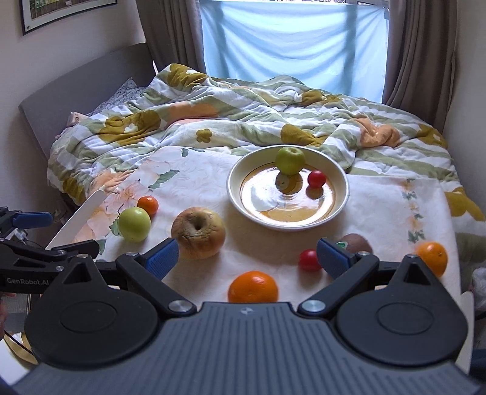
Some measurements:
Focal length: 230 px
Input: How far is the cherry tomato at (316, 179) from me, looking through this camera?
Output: 359 mm
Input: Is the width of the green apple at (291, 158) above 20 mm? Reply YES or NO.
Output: YES
